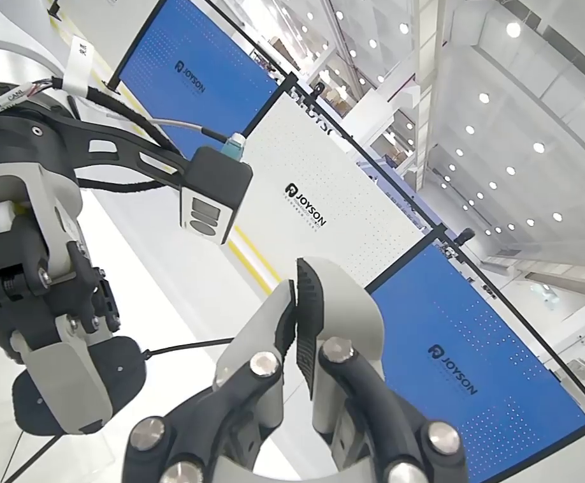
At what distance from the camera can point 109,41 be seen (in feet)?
4.86

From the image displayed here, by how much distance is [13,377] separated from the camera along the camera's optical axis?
328mm

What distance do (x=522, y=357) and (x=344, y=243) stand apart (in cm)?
102.1

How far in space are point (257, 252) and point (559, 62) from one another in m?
3.01

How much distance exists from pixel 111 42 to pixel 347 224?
4.643ft

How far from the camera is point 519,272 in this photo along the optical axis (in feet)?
15.15

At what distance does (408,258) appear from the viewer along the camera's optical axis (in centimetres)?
140.6

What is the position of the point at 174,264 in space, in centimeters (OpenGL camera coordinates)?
(-52.7, -9.5, -140.2)

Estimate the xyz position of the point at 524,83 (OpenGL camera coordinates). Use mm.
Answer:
(2235, 1541, -2789)

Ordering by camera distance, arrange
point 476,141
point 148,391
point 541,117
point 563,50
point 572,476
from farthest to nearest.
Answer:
1. point 476,141
2. point 541,117
3. point 563,50
4. point 572,476
5. point 148,391

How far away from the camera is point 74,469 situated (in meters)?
0.31

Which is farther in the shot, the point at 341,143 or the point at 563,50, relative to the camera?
the point at 563,50

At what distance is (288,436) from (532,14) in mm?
3555

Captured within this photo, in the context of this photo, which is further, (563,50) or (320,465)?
(563,50)

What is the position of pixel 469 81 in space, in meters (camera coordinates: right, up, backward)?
(1.937, 1.775, -3.248)

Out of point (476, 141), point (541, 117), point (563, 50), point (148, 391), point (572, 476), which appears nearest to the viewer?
point (148, 391)

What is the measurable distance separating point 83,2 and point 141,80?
1.597 feet

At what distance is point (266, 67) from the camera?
1401 millimetres

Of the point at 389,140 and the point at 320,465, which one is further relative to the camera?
the point at 389,140

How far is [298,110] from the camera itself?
1379 millimetres

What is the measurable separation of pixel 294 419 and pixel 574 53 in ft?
11.14

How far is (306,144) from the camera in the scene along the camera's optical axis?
1.40 metres

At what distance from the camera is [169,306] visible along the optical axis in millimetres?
557
